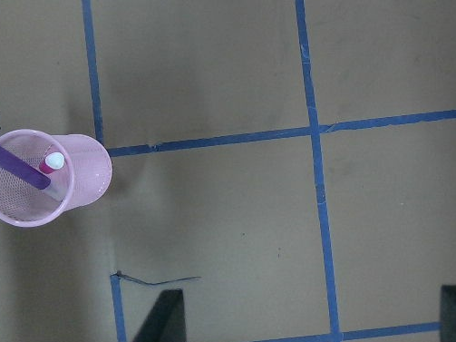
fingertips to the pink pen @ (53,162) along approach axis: 212 mm
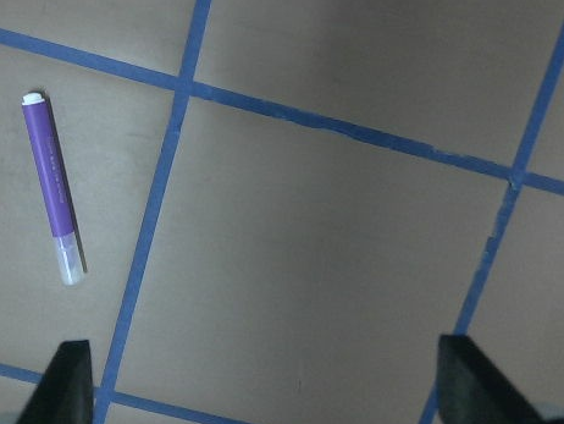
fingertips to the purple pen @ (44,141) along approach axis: 221 mm
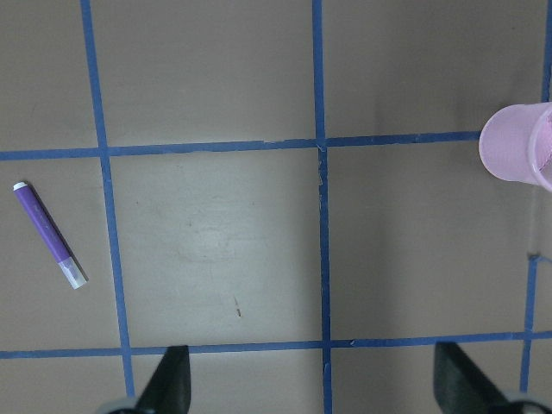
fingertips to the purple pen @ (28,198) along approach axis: 285 mm
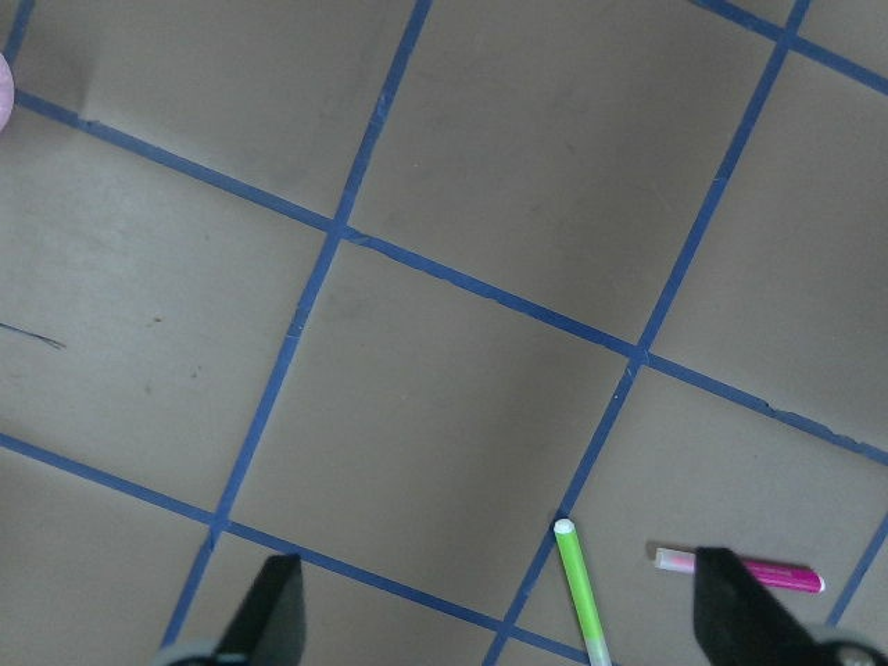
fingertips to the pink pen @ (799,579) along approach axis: 324 mm
